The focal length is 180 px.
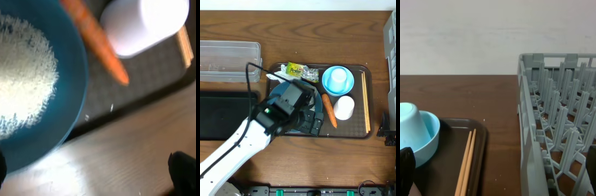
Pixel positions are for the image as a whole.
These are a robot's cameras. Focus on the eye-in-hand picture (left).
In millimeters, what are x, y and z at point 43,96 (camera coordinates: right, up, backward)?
(-67, 2, -212)

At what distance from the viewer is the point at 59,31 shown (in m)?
0.19

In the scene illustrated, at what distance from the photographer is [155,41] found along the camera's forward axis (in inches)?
7.68

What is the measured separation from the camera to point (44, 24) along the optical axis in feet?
0.65

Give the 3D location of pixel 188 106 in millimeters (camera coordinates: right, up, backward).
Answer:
(149, -15, -301)

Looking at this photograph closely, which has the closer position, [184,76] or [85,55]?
[85,55]

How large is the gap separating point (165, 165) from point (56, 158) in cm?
18.0

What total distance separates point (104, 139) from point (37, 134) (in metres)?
0.10

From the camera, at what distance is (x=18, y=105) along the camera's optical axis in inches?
8.04

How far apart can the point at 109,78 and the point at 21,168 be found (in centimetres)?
15.2

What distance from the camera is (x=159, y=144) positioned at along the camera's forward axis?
0.942 ft

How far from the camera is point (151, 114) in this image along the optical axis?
0.908 ft

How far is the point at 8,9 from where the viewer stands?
0.623 feet

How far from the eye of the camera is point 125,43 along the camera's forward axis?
21.1 cm

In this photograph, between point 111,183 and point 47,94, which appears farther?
point 111,183

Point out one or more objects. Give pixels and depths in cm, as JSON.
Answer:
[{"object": "carrot", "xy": [94, 44], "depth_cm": 21.4}, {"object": "blue bowl", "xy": [70, 70], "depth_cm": 20.4}, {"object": "white cup", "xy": [146, 21], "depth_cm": 16.8}]

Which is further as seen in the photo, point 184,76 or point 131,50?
point 184,76

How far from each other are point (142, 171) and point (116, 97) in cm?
12.8
